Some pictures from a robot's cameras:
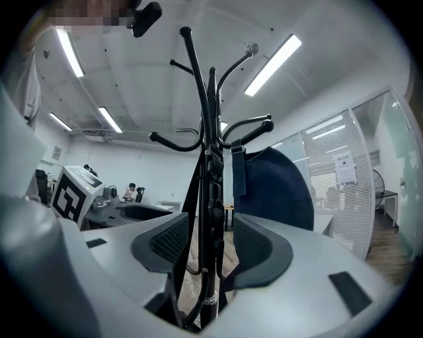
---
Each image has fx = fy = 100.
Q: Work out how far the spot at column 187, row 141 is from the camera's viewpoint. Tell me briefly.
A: 4.35 meters from the camera.
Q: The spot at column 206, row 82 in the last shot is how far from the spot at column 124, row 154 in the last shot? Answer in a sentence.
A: It's about 4.22 meters.
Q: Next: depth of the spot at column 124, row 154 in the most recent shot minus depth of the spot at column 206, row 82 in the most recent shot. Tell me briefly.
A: Something like 1.31 meters.
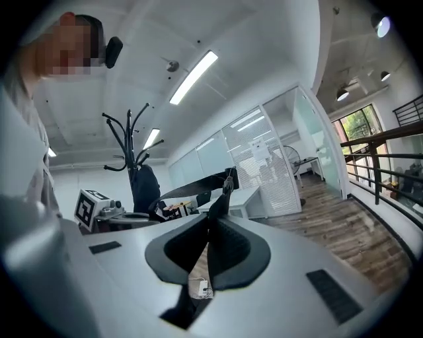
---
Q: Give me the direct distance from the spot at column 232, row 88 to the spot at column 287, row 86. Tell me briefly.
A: Just about 1.40 meters.
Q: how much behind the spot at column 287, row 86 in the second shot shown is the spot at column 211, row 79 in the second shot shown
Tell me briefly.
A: Estimated 0.67 meters.
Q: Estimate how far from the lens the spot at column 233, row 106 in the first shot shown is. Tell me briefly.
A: Roughly 2.79 meters.
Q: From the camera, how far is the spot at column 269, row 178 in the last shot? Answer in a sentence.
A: It's about 2.00 meters away.
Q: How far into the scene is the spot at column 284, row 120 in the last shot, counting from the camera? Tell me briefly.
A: Estimated at 2.26 meters.
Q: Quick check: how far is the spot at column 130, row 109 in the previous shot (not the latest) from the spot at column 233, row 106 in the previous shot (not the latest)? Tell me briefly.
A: Estimated: 3.58 meters.
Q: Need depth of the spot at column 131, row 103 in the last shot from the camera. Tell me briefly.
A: Approximately 2.11 meters.
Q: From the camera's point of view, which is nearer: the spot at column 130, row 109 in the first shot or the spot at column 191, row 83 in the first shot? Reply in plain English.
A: Going with the spot at column 191, row 83 in the first shot.
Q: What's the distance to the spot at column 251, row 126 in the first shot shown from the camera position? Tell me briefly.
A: Close to 3.13 meters.
